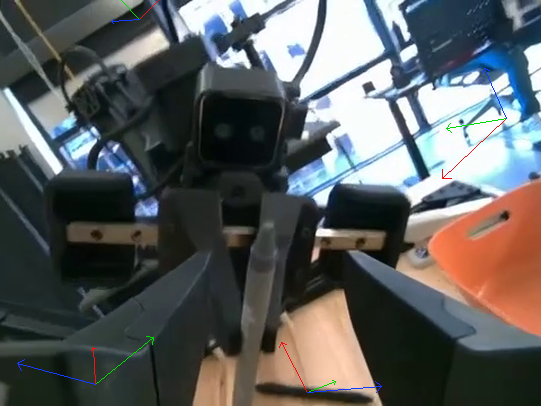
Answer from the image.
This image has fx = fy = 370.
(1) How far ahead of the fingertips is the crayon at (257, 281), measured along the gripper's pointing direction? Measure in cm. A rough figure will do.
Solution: 1 centimetre
